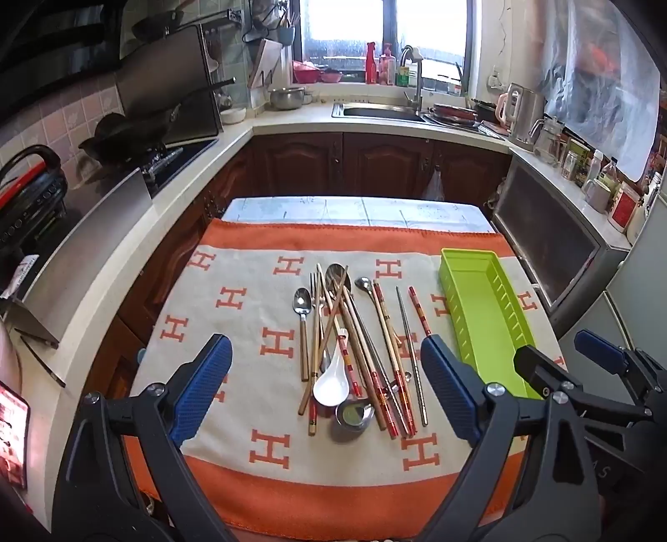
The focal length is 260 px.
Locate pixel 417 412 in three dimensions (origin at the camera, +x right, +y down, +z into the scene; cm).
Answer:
(10.5, 17.6, 25.0)

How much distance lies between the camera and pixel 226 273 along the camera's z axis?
16.30 inches

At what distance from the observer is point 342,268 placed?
392 millimetres

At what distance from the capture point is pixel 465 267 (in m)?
0.393

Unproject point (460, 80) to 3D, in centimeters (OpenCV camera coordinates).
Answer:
(76.9, -105.5, 106.2)

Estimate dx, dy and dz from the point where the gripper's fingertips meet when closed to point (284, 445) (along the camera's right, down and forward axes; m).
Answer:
(-0.046, 0.165, 0.095)

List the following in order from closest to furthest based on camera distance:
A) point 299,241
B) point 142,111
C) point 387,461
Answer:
point 387,461, point 299,241, point 142,111

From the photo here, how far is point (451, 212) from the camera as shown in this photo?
22.20 inches

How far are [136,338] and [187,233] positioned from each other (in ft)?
0.862

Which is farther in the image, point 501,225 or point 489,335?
point 501,225

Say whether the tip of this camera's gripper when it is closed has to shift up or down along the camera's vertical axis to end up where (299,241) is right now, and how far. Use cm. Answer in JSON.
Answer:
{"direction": "up", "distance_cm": 7.3}

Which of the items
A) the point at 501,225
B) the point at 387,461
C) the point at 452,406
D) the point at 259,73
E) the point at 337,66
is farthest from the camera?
the point at 337,66

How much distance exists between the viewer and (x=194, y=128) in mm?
723

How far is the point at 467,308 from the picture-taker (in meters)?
0.354

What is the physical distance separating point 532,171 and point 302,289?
0.890 m

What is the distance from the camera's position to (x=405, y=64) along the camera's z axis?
1.025m

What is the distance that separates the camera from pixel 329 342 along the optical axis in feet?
1.063

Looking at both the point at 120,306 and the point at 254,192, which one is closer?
the point at 120,306

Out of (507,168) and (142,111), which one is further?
(507,168)

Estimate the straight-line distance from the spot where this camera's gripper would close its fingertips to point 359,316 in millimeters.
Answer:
228

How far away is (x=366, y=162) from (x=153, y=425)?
3.214ft

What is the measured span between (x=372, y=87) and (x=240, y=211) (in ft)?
3.525

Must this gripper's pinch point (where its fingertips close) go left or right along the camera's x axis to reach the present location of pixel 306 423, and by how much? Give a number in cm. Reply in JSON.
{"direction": "left", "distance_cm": 2.3}

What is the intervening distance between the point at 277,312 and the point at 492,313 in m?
0.337

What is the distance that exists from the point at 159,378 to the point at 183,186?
1.279 feet

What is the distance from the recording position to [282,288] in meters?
0.391

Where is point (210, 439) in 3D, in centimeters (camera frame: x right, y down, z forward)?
(-13.4, 20.4, 22.0)
